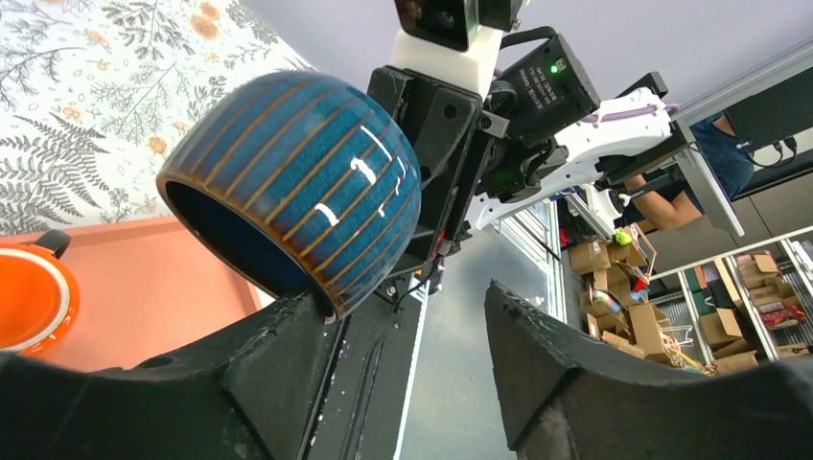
Q: Would the orange mug near 37,282 lead if the orange mug near 37,282 and the blue mug near 289,176 got reeled in toward the camera together?
A: No
Q: Suppose I rotate this shot 90° counterclockwise to make it portrait. Will the orange mug near 37,282 sit higher or lower in the frame than the blue mug near 289,176?
A: Lower
Q: For someone standing opposite the camera and facing it, is the orange mug near 37,282 to their right or left of the blue mug near 289,176?
A: Right
